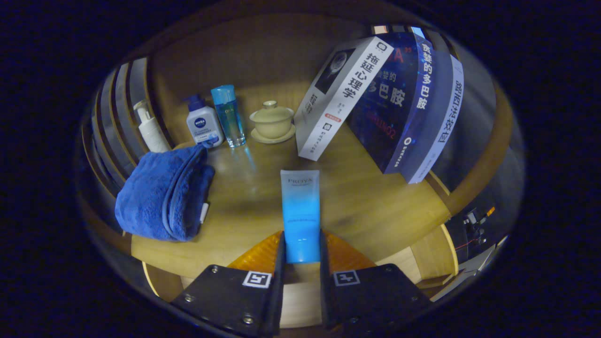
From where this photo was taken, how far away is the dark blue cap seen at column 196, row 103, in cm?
19.5cm

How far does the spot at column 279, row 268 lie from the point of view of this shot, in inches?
3.0in

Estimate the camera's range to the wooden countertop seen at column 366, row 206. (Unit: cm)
17.9cm

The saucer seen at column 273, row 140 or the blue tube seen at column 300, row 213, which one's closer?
The blue tube

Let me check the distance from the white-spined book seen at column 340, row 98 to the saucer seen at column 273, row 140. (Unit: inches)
5.7in

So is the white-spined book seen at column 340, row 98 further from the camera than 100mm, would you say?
Yes

